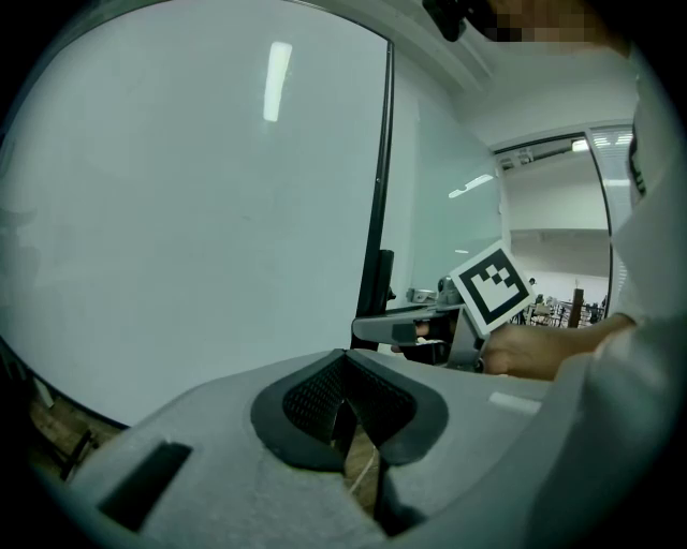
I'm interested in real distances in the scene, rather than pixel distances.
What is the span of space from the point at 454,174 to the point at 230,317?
4.221 ft

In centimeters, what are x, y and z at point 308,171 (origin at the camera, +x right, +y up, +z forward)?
(-3.8, 10.8, 15.4)

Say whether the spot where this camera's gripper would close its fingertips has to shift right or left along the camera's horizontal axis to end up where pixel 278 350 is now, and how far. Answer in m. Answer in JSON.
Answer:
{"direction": "left", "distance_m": 0.081}

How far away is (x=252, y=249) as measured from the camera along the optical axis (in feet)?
0.465

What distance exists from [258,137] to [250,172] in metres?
0.041

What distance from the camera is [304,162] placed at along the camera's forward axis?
0.494 ft

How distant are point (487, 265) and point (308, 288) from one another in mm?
182

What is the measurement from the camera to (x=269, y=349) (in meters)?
0.158

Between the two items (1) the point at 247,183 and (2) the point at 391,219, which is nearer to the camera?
(1) the point at 247,183

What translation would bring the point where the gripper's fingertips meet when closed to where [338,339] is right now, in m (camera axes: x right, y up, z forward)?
(-0.015, -0.030, 0.083)

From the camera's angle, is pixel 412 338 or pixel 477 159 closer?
pixel 412 338

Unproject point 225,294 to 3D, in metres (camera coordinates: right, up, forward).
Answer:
(-0.113, -0.021, 0.135)

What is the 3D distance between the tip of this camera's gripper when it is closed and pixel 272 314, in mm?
95

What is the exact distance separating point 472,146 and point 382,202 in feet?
4.794

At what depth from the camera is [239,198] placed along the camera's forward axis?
0.426 ft

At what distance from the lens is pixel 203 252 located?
0.122 m

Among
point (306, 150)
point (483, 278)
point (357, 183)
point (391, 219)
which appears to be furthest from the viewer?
point (391, 219)

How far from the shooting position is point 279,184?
0.472 ft

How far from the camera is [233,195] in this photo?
0.416 ft

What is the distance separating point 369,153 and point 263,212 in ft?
0.500

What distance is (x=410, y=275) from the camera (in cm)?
82.5

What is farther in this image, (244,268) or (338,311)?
(338,311)

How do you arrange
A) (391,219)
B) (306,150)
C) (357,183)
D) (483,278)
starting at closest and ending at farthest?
(483,278) < (306,150) < (357,183) < (391,219)

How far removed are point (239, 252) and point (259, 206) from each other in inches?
1.88

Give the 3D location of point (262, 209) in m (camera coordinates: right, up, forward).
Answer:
(-0.079, 0.061, 0.141)

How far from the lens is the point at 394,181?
0.760m

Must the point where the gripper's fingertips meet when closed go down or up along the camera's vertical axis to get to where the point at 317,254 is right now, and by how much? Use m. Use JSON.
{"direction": "up", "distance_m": 0.072}
